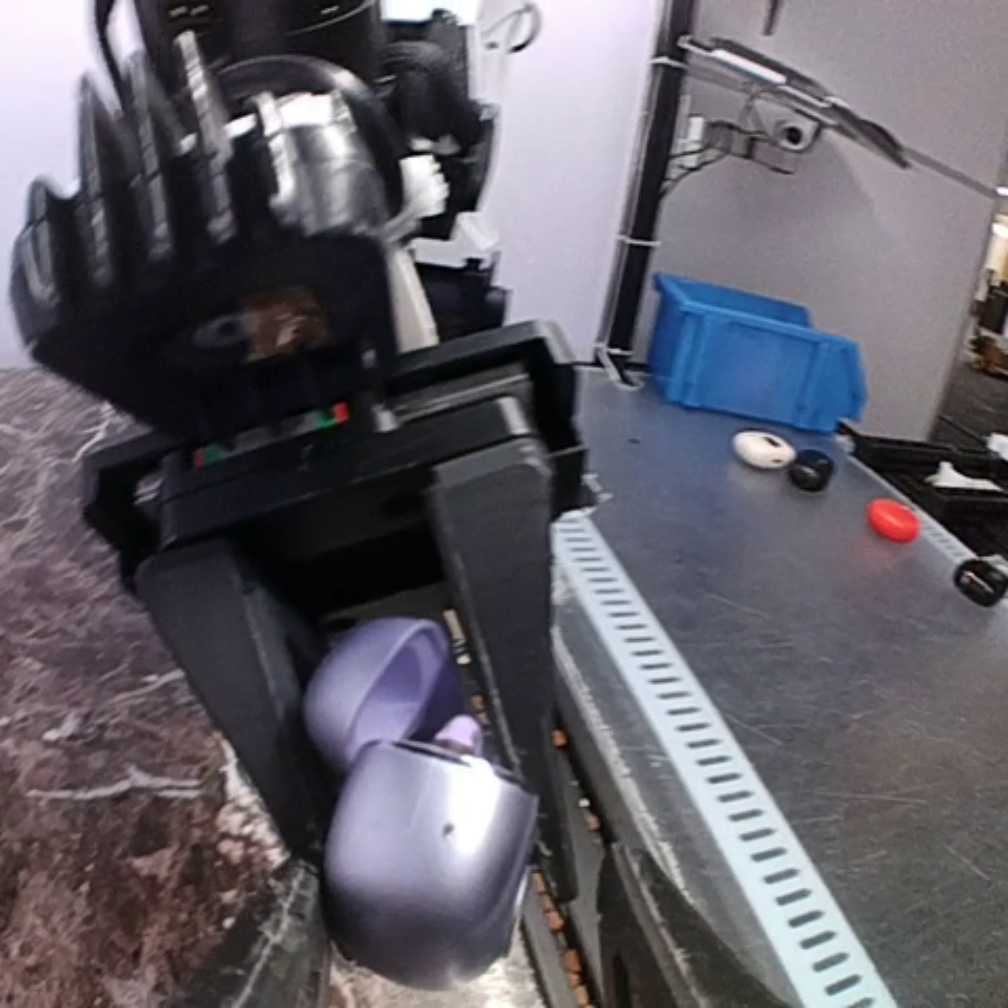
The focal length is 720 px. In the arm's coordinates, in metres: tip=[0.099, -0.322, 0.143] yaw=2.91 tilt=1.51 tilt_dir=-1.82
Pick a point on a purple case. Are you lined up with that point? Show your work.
Purple case: pixel (389, 687)
Going straight down, the gripper lands at: (466, 889)
Error right in the image ≈ -0.014 m
Error up in the image ≈ 0.014 m
Image right, in the arm's axes = (cos(yaw), sin(yaw)) = (cos(2.91), sin(2.91)) = (-0.973, 0.230)
Image up, in the arm's axes = (-sin(yaw), cos(yaw)) = (-0.230, -0.973)
Move = error right × image right + error up × image up = -0.014 × (-0.973, 0.230) + 0.014 × (-0.230, -0.973) = (0.010, -0.017) m
Target = tip + move = (0.099, -0.322) + (0.010, -0.017) = (0.109, -0.339) m
Distance to move = √(0.010² + (-0.017)²) = 0.01972 m
Lined up (within 0.02 m)? 0.01972 < 0.02, so yes
